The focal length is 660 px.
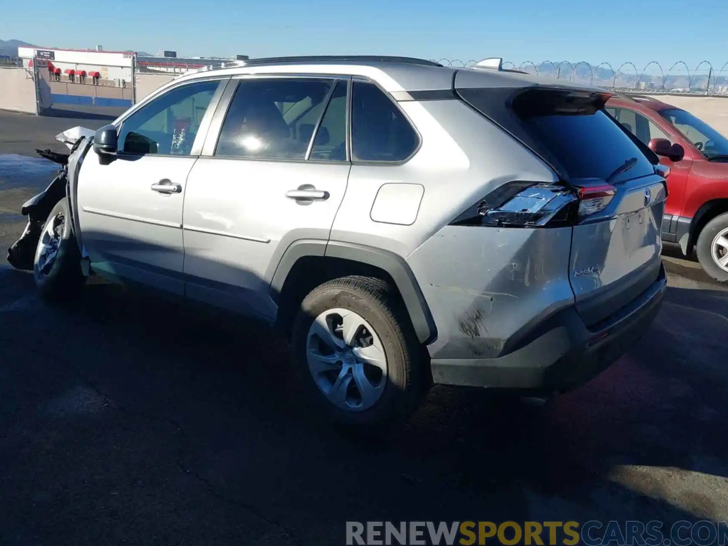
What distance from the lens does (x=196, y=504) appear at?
295 centimetres

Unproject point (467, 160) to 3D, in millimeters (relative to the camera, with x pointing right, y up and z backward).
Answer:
(471, 513, -3010)

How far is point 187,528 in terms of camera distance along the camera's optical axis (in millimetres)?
2800

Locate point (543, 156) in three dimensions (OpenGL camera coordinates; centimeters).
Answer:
(80, 52, -294)

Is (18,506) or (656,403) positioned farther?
(656,403)

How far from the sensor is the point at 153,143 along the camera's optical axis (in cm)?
449

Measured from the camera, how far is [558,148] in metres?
3.09

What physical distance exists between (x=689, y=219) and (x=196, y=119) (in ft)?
17.1

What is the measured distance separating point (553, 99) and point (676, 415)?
2082mm

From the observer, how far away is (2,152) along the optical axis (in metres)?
14.5

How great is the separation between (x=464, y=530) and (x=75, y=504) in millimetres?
1705

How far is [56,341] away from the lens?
15.1ft

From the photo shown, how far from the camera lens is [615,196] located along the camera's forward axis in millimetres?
3173

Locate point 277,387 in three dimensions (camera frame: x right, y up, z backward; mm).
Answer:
(-539, -709, -4113)

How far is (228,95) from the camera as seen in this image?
13.5 feet

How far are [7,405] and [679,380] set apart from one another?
13.8 feet

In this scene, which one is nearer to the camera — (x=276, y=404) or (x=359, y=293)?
(x=359, y=293)

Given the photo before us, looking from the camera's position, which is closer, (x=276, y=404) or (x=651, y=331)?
(x=276, y=404)

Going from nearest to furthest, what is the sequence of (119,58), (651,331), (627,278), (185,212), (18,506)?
(18,506)
(627,278)
(185,212)
(651,331)
(119,58)

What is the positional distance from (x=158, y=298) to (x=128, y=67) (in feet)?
78.7

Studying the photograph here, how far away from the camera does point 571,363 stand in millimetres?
2969

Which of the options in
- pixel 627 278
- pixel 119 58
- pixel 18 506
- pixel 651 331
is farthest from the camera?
pixel 119 58

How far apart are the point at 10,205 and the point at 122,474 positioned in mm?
7270
